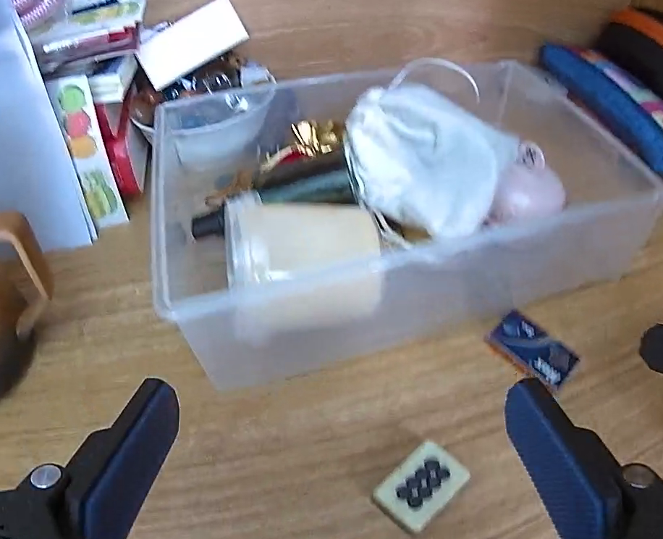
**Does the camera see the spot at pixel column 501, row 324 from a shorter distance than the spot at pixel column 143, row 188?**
Yes.

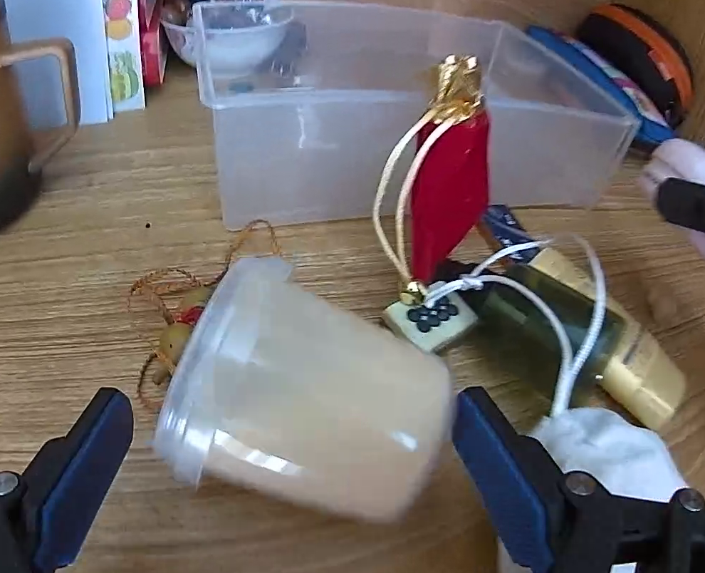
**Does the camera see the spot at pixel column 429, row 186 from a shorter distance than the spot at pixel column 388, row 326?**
Yes.

